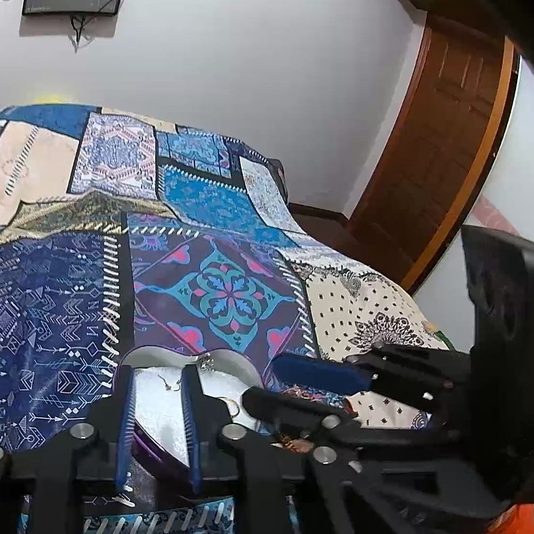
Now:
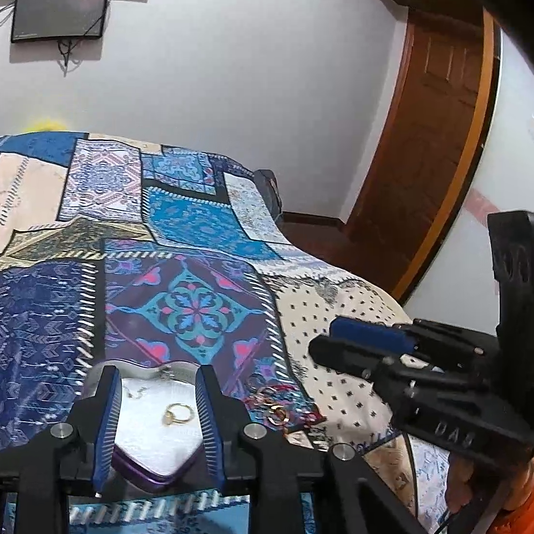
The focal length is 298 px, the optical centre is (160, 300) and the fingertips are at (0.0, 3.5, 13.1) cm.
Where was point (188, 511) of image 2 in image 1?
[233, 517]
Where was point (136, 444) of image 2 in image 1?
[180, 444]
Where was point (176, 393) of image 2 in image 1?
[217, 384]
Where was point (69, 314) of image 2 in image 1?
[91, 291]
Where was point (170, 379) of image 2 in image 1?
[210, 369]
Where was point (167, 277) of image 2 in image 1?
[197, 257]
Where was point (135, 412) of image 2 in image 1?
[173, 406]
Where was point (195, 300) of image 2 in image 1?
[227, 283]
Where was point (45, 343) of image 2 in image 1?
[64, 324]
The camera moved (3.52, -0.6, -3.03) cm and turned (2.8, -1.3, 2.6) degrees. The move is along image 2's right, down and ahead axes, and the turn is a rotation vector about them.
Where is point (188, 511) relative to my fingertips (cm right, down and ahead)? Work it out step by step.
Same point in image 1: (233, 517)
Lens distortion: too large to triangulate
Depth by eye: about 16.6 cm
Right of the camera: about 2.0 cm
Down from the camera: about 14.5 cm
Offset = (right, down, depth) - fingertips = (2.0, 14.5, 16.6) - (0.0, 3.5, 13.1) = (2.0, 11.0, 3.5) cm
Is that point where the fingertips would close? no
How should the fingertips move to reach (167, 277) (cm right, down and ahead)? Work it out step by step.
Same point in image 1: (197, 257)
Lens distortion: small
With the camera's turn undone = (197, 257) rotated by (-2.8, 1.3, -2.6) degrees = (202, 270)
Shift in x = 202 - 167 = 35 px
Pixels from centre = 202 - 160 = 42 px
Depth = (focal length * move right - pixels from centre * move ahead) / shift = (298 * 3.52 - 42 * (-3.03)) / 35 = (1048.96 - (-127.26)) / 35 = 1176.22 / 35 = 33.6 cm
Right of the camera = (x - centre x) * depth / focal length = (167 - 160) * 33.6 / 298 = 0.8 cm
Down from the camera = (y - centre y) * depth / focal length = (277 - 300) * 33.6 / 298 = -2.6 cm
Offset = (right, down, depth) - fingertips = (0.8, -2.6, 33.6) - (0.0, 3.5, 13.1) = (0.8, -6.1, 20.5) cm
Is that point where the fingertips would close? no
